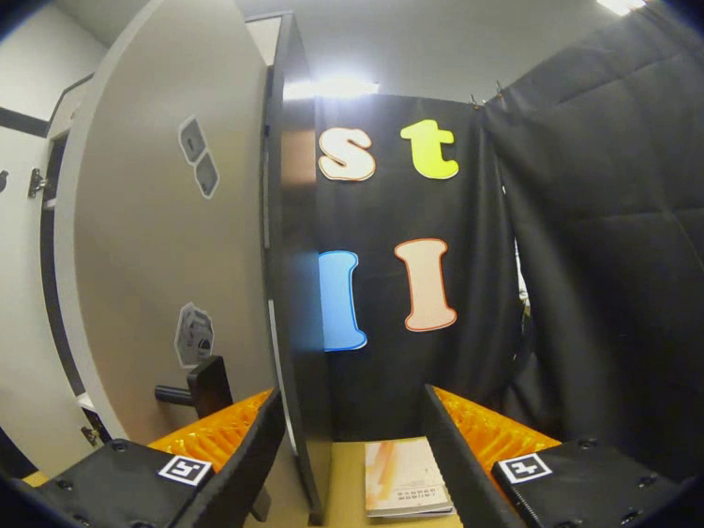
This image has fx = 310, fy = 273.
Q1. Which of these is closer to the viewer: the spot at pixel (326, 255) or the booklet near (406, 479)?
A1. booklet near (406, 479)

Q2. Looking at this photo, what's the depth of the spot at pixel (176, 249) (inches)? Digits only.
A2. 6.1

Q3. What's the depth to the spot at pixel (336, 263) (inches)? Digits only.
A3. 31.4

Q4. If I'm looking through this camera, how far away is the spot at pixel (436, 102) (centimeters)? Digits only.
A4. 103.8

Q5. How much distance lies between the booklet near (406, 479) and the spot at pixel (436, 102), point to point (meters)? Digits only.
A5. 1.423

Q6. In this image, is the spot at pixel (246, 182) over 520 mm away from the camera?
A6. no

